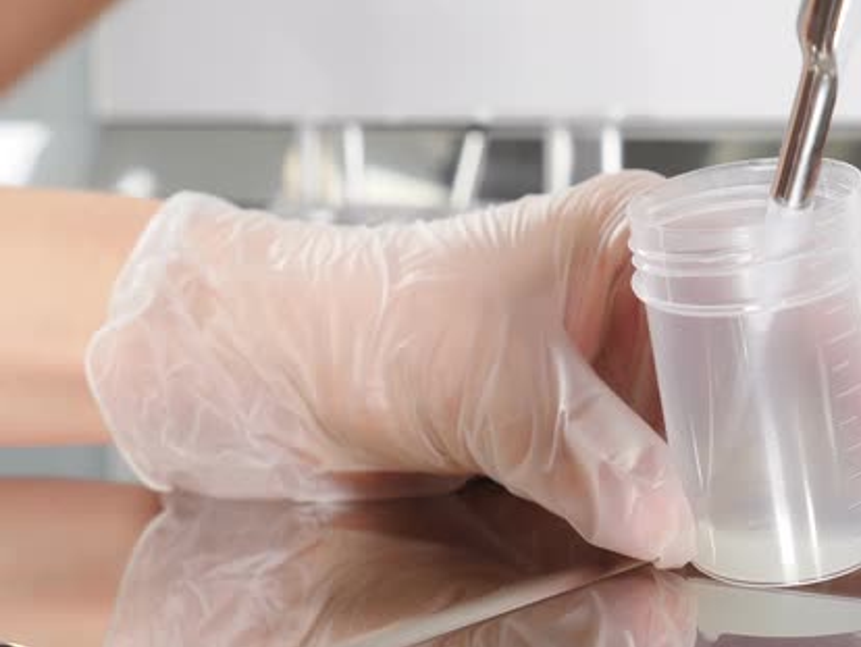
Looking through the camera, the white latex glove is about 18.7 inches away.
The distance of the translucent sample cup near x=768, y=369 from the white latex glove near x=450, y=367 is about 3.5 inches.
